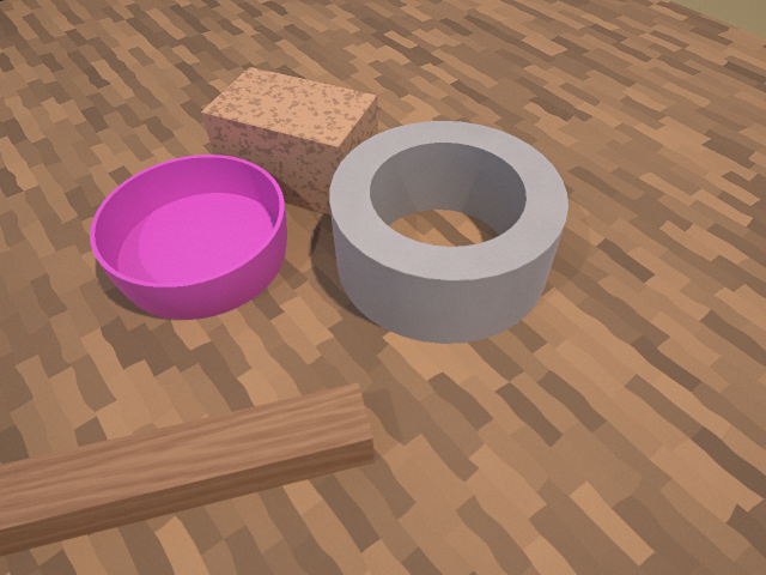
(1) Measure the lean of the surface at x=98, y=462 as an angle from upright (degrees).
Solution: 90 deg.
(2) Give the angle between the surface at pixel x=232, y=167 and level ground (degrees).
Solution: 88 deg.
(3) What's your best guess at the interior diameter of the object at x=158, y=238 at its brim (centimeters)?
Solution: 9.4 centimeters.
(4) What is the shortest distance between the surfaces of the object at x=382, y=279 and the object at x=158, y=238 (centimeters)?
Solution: 2.6 centimeters.
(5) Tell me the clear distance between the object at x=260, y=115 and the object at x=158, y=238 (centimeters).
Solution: 0.5 centimeters.
